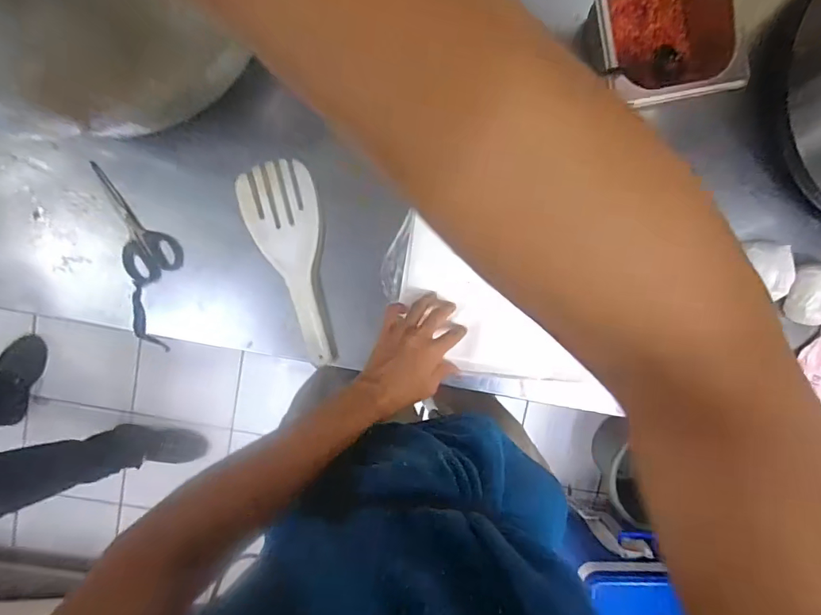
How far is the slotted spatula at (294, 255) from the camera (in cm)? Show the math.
Edge pixels: (268, 161), (318, 367)
Actual size ~ 27.3 cm
Size in pixels = sqrt((318 - 268)**2 + (367 - 161)**2) = 212 px
Focal length ~ 470 px
Distance from the camera = focal length * actual size / size in pixels = 470 * 27.3 / 212 = 60.5 cm
